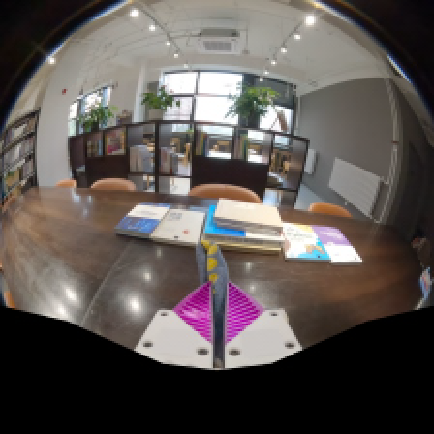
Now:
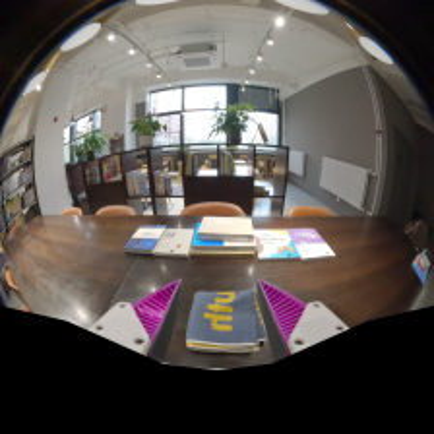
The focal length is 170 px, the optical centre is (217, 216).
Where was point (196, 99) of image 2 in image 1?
[210, 85]
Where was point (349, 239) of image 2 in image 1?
[370, 245]
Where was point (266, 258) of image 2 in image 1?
[294, 258]
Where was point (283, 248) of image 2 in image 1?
[312, 248]
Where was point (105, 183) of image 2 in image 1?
[107, 156]
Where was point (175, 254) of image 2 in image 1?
[180, 242]
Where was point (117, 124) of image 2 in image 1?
[126, 102]
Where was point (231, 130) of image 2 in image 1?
[249, 114]
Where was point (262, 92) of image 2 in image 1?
[279, 85]
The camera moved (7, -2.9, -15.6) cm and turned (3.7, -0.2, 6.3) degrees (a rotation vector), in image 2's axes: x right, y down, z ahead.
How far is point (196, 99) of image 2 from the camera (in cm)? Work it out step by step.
In image 1: (210, 85)
Lens distortion: too large to triangulate
Estimated depth ≈ 501.5 cm
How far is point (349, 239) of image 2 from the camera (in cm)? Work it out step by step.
In image 1: (370, 245)
Lens distortion: too large to triangulate
Estimated depth ≈ 73.3 cm
